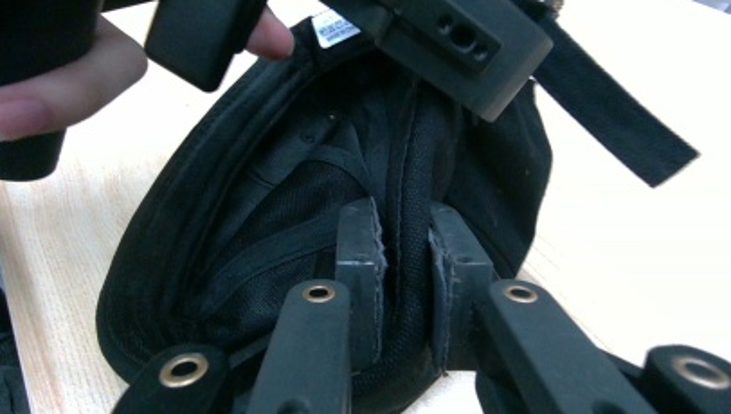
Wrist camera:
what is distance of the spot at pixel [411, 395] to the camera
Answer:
Roughly 9.0 cm.
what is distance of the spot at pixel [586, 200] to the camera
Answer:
Estimated at 21.3 cm.
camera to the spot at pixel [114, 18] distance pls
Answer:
Roughly 32.6 cm.
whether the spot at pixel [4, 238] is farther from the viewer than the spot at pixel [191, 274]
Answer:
yes
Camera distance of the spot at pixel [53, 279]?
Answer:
The depth is 17.1 cm.
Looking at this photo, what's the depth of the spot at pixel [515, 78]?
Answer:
The camera is 7.4 cm from the spot at pixel [515, 78].
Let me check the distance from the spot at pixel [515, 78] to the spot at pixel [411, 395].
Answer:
About 7.2 cm, straight-line.
